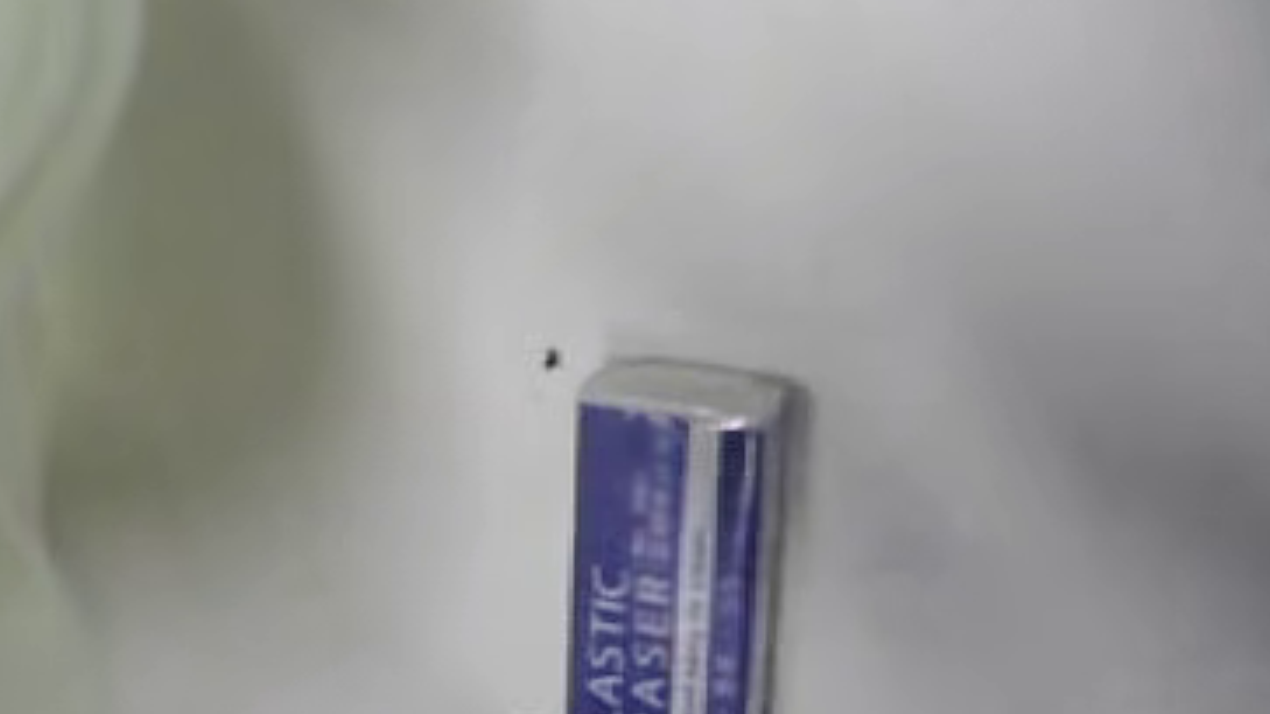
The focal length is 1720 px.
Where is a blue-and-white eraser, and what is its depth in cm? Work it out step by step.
Location: (676, 495)
Opposite edges: (572, 594), (774, 607)
Size in the image = sqrt((774 - 572)**2 + (607 - 594)**2) = 202 px
Real size ~ 2.2 cm
Distance = focal length * real size / size in the image = 1720 * 2.2 / 202 = 18.7 cm
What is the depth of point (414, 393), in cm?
19.7
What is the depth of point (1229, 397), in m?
0.173
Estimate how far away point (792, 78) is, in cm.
17.5
